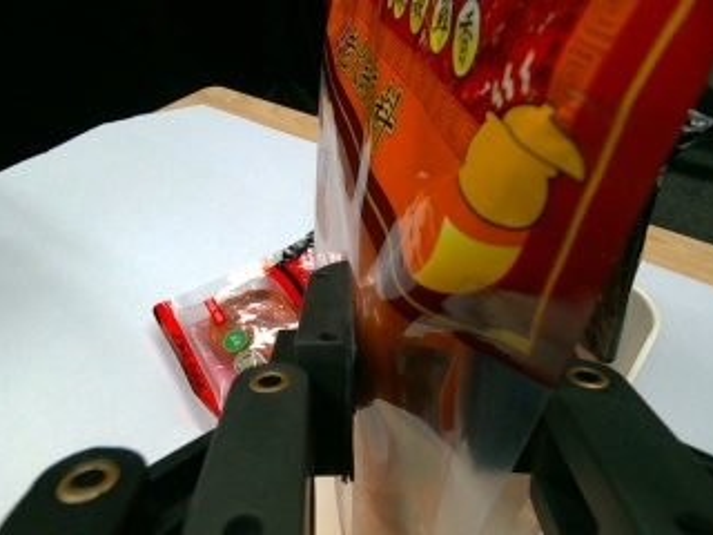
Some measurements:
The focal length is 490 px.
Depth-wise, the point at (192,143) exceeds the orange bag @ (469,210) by 514 mm.
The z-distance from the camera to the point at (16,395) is 324 mm.
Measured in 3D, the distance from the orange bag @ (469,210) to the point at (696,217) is 1697 mm.
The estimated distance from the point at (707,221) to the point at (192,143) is 1480 mm.
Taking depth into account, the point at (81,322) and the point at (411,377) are 372 mm apart.
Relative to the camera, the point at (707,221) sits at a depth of 1402 mm.
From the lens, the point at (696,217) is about 1416 mm away.
